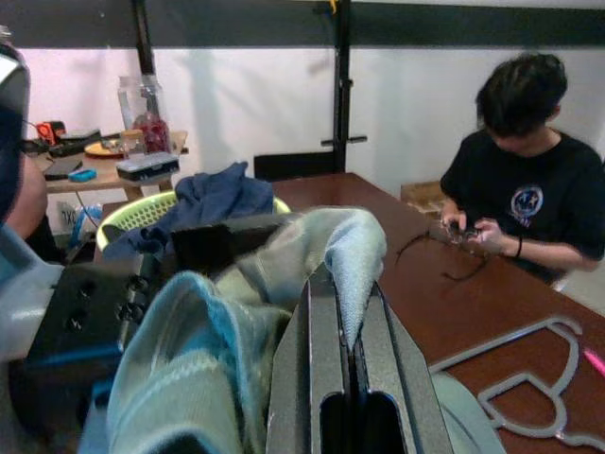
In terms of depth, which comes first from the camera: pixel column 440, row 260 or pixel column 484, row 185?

Should be pixel column 440, row 260.

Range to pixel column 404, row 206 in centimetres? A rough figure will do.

Close to 92 cm.

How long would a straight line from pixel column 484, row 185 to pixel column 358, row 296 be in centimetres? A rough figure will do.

Roughly 115 cm.

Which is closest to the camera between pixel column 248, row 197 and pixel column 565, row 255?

Going with pixel column 248, row 197.

